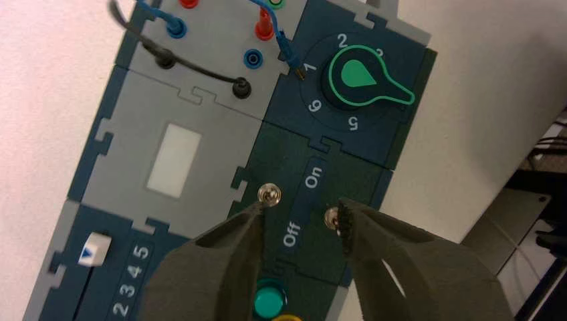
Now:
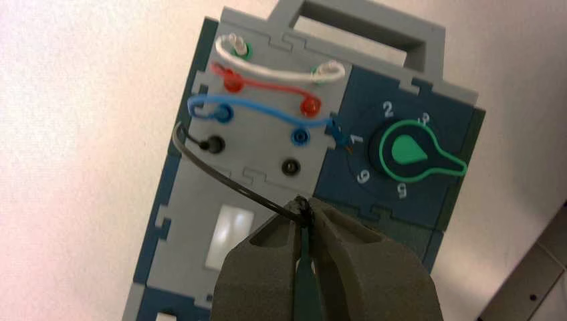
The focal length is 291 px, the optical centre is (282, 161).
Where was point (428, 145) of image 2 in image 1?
[377, 71]
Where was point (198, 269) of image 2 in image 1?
[138, 189]
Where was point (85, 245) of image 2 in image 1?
[27, 181]
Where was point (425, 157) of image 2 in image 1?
[374, 83]
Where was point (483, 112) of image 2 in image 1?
[434, 53]
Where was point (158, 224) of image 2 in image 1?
[98, 138]
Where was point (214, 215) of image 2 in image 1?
[160, 134]
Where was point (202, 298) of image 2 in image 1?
[141, 221]
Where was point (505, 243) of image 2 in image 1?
[459, 207]
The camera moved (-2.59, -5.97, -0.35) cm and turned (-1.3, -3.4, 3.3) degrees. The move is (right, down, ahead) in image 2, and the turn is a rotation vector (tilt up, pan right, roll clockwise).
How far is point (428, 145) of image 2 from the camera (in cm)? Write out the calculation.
Match in image 1: (377, 71)
Lens distortion: small
Corrected for the turn = (377, 71) rotated by (1.3, 3.4, -3.3) degrees = (392, 56)
Disparity in y = 56 - 145 = -89 px
Pixels from centre = 56 - 161 = -105 px
Depth = (focal length × move down - pixels from centre × move ahead) / disparity = (291 × (-5.97) - (-105) × (-0.35)) / (-89) = (-1737.27 - 36.75) / (-89) = -1774.02 / (-89) = 19.9 cm
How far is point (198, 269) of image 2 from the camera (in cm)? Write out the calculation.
Match in image 1: (138, 189)
Lens distortion: small
Corrected for the turn = (138, 189) rotated by (1.3, 3.4, -3.3) degrees = (161, 189)
Disparity in y = 189 - 269 = -80 px
Pixels from centre = 189 - 161 = 28 px
Depth = (focal length × move down - pixels from centre × move ahead) / disparity = (291 × (-5.97) - 28 × (-0.35)) / (-80) = (-1737.27 - (-9.8)) / (-80) = -1727.47 / (-80) = 21.6 cm
